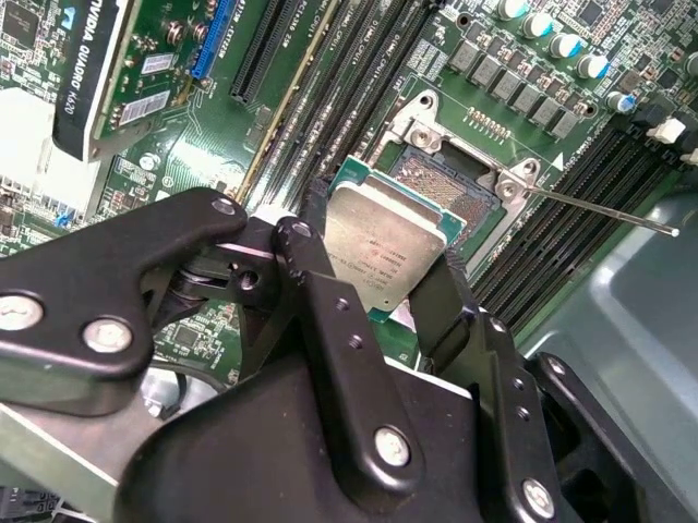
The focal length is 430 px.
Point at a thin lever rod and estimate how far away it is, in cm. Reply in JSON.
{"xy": [600, 210], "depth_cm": 15.0}
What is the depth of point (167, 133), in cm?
18.7
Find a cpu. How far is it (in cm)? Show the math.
Pixel: (387, 241)
Opposite edges: (328, 191), (425, 274)
Size in the image = sqrt((425 - 328)**2 + (274 - 191)**2) = 128 px
Real size ~ 4.6 cm
Depth = focal length * real size / size in the image = 430 * 4.6 / 128 = 15.5 cm
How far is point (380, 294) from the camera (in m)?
0.16
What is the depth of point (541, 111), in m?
0.17
